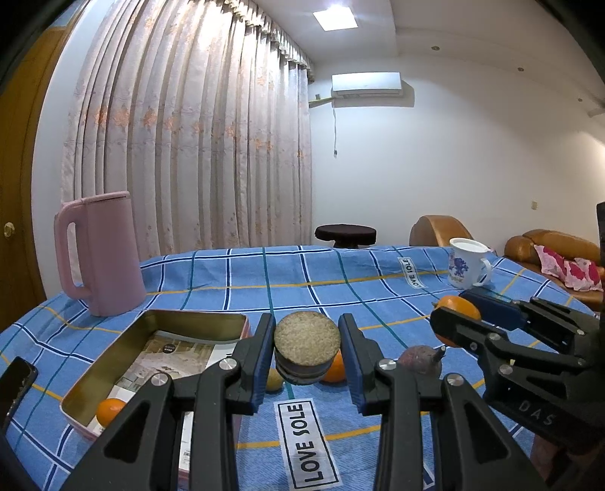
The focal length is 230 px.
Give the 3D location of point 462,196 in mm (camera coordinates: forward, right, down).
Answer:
(2133, 1791, -720)

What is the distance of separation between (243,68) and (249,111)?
0.381 meters

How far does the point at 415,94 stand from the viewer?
1.960m

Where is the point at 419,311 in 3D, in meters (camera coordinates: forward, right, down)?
(0.349, 0.192, 0.086)

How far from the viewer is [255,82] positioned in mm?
1445

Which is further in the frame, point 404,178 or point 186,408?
point 404,178

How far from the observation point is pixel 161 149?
0.927 m

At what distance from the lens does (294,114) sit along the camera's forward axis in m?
2.073

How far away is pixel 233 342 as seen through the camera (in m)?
0.270

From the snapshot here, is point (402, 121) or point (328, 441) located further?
point (402, 121)

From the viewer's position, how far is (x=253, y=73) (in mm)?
1381

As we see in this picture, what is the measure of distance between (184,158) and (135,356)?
1206 mm

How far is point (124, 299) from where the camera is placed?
32.4 cm

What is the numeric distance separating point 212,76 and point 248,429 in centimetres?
167.9

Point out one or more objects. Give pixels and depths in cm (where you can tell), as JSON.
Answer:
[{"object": "small orange", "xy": [110, 409]}, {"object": "open pink tin", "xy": [159, 321], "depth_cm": 26.4}, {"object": "dark phone", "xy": [14, 389]}, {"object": "pink jug", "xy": [100, 257]}]

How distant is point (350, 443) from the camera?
5.59 inches

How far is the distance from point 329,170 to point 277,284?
245.1cm
